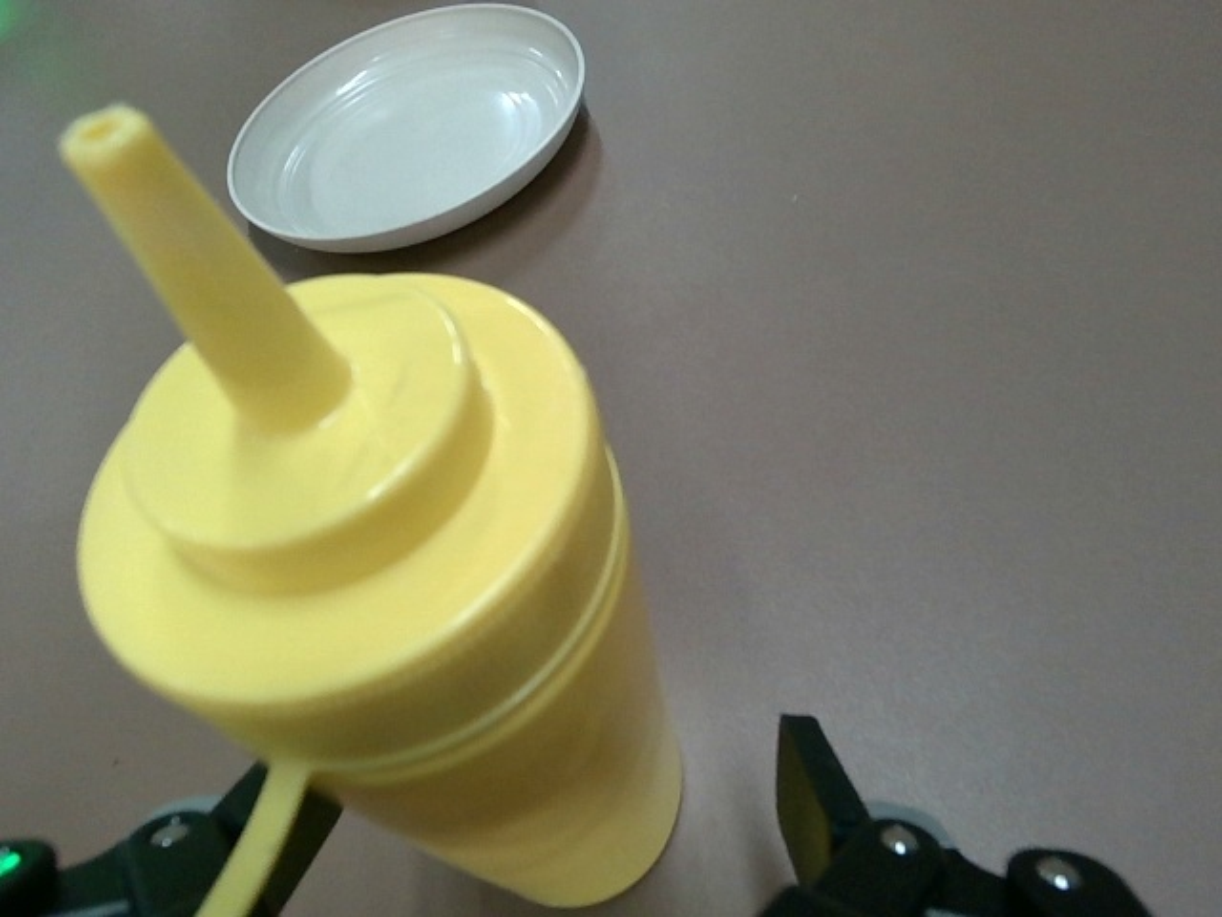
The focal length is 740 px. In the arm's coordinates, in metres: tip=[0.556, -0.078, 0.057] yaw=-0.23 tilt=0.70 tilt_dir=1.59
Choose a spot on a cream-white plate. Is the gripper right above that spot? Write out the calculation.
Cream-white plate: at (430, 115)
Where the gripper would land: (567, 730)
Error right in the picture ≈ -0.103 m
Error up in the picture ≈ 0.352 m
Picture right, in the arm's axes = (cos(yaw), sin(yaw)) = (cos(-0.23), sin(-0.23)) = (0.974, -0.228)
Picture up, in the arm's axes = (-sin(yaw), cos(yaw)) = (0.228, 0.974)
Move = error right * picture right + error up * picture up = -0.103 * (0.974, -0.228) + 0.352 * (0.228, 0.974) = (-0.020, 0.366) m
Target = tip + move = (0.556, -0.078) + (-0.020, 0.366) = (0.536, 0.288) m
Distance to move = sqrt((-0.020)^2 + 0.366^2) = 0.367 m
Lined up (within 0.02 m)? 0.367 >= 0.02, so no
